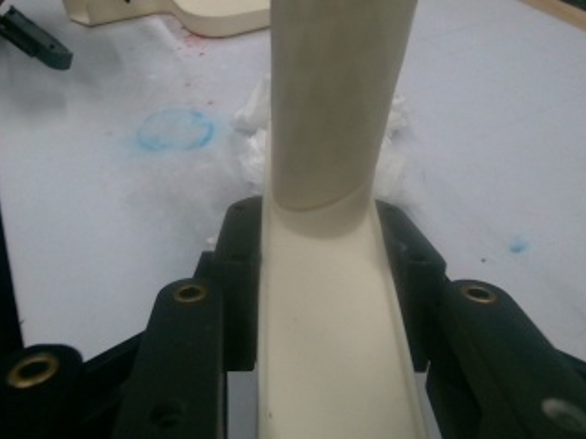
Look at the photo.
Operator: How much greater is the camera distance to the paper at x=257, y=114 than to the brush at x=323, y=310?
Robot: 17.8cm.
Operator: How much greater is the camera distance to the surface at x=136, y=308 than to the surface at x=321, y=289?
Robot: 9.1cm.
Operator: How much greater is the camera distance to the surface at x=304, y=242 than to the surface at x=304, y=35?
Robot: 2.4cm.
Operator: Work out which of the surface at x=143, y=231 and the surface at x=217, y=28 is closer to the camera.
Robot: The surface at x=143, y=231.
Operator: Between the brush at x=323, y=310 and the paper at x=257, y=114, what's the distance?
Robot: 20.0cm.
Operator: Now find how far the surface at x=304, y=35 is from the surface at x=136, y=308.
Robot: 14.6cm.
Operator: Please report the distance between the lens and the surface at x=508, y=288.
Robot: 19.2cm.
